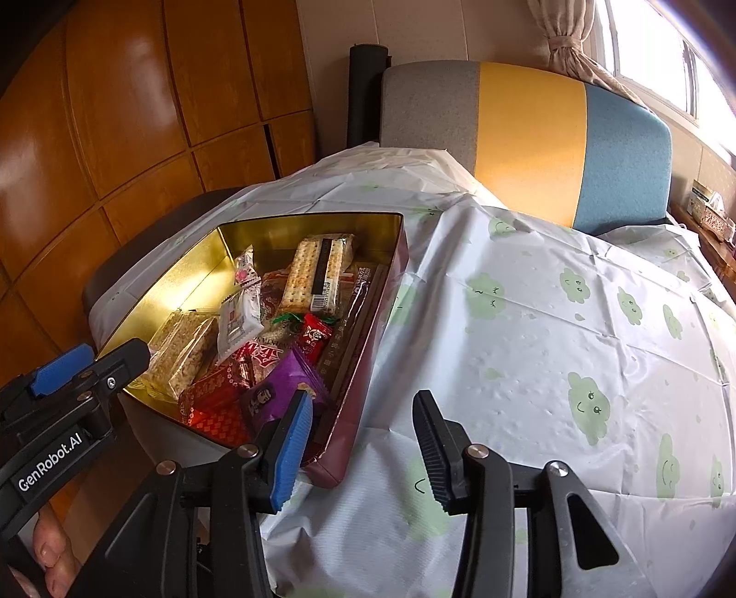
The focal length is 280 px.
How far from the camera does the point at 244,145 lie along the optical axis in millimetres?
946

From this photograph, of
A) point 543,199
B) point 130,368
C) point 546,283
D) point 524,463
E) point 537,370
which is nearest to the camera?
point 130,368

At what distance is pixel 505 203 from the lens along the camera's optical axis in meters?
0.82

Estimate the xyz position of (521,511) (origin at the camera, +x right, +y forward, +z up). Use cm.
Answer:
(10.2, 12.9, -12.2)

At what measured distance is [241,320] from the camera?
21.9cm

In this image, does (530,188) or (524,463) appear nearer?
(524,463)

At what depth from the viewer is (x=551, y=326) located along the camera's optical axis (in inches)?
9.15

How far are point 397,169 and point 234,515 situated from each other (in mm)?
625

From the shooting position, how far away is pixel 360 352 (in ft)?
0.54

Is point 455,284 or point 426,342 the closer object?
point 426,342

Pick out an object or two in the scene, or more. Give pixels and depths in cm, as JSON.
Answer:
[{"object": "white tablecloth", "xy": [529, 331], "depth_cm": 23.0}, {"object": "purple packet", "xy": [281, 391], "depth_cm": 16.5}]

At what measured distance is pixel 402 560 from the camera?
0.394ft

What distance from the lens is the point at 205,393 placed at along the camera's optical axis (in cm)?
18.6

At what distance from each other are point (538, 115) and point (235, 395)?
1053mm

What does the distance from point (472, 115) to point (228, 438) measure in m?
1.05

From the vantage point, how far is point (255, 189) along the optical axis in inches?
24.71

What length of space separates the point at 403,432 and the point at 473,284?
174 millimetres

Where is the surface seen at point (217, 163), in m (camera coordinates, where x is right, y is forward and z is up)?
(-0.561, 0.873, 0.615)
